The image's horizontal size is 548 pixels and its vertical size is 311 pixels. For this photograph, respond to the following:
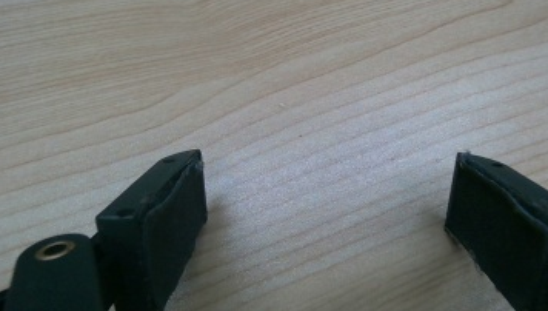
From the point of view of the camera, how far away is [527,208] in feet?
0.20

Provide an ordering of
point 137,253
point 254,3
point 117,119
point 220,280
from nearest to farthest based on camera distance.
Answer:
point 137,253 < point 220,280 < point 117,119 < point 254,3

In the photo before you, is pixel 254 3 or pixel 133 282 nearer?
pixel 133 282

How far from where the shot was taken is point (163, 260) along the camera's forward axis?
6.9 centimetres

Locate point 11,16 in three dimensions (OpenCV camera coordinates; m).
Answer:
(-0.116, -0.062, 0.155)

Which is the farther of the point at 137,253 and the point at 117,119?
the point at 117,119

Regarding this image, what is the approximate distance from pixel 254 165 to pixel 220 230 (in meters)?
0.03

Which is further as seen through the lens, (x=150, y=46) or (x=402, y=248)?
(x=150, y=46)

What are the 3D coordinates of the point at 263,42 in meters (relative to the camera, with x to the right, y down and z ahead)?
(-0.004, -0.048, 0.143)

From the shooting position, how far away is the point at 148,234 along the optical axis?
6.4 cm

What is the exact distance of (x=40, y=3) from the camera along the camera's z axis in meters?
0.16

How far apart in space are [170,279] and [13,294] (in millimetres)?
27

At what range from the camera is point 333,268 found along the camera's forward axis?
103 mm

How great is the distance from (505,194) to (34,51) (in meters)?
0.17

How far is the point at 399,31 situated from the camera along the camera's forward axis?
0.14 metres

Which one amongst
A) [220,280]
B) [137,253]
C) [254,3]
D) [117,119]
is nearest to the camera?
[137,253]

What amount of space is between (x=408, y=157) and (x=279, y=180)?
4.7cm

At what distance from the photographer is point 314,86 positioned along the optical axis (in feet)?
0.43

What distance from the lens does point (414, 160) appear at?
116mm

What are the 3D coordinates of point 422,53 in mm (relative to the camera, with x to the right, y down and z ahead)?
(63, -43, 137)

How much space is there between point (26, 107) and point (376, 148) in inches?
5.21

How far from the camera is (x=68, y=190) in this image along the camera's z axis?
11.7 cm
